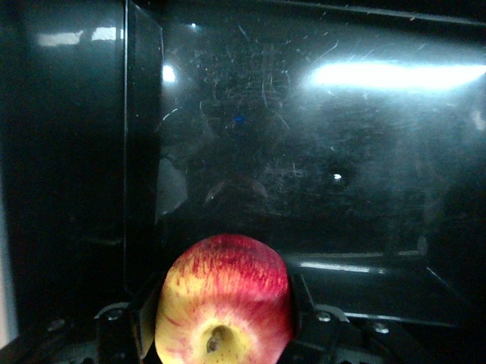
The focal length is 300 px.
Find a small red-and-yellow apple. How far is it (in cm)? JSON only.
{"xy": [223, 302], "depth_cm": 12.3}
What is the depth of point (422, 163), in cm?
20.2
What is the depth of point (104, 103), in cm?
17.3
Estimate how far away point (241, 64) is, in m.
0.188
